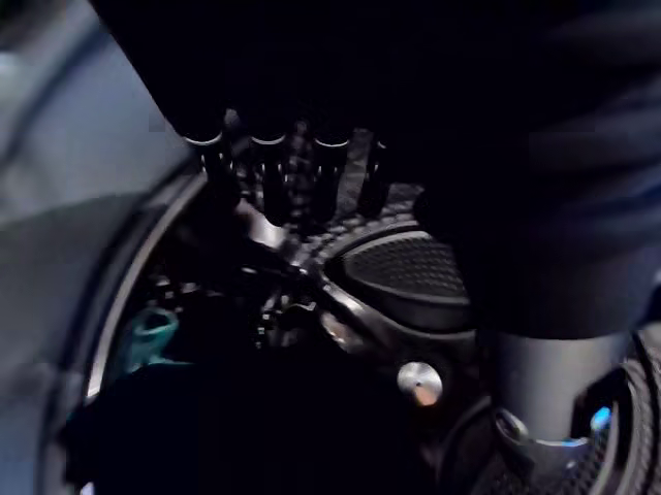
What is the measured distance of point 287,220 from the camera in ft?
0.499

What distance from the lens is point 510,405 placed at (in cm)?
9.9

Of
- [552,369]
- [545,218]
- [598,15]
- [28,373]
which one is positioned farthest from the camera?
[28,373]

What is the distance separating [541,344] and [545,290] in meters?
0.019

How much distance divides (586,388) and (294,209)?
4.75 inches

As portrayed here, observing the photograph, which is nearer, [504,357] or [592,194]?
[592,194]

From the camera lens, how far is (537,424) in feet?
0.320

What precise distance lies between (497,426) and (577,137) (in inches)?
3.87

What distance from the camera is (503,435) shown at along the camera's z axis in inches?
4.23

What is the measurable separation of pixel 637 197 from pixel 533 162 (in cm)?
2.1

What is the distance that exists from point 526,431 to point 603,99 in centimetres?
9.8

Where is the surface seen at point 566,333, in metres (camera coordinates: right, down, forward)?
(0.057, 0.019, 0.078)

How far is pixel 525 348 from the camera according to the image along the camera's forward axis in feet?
0.282

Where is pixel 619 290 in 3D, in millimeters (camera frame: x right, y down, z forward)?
(62, 7, 69)

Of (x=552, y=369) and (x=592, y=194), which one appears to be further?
(x=552, y=369)

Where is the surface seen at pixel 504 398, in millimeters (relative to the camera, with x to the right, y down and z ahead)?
(52, 45, 99)

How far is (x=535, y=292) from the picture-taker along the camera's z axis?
75 mm

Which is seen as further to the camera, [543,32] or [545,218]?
[545,218]

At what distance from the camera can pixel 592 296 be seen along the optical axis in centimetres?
7.1

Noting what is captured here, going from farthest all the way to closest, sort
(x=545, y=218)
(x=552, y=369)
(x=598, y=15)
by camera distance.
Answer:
(x=552, y=369) → (x=545, y=218) → (x=598, y=15)

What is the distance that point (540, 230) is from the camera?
2.54 inches

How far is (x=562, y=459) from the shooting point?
10.2 centimetres
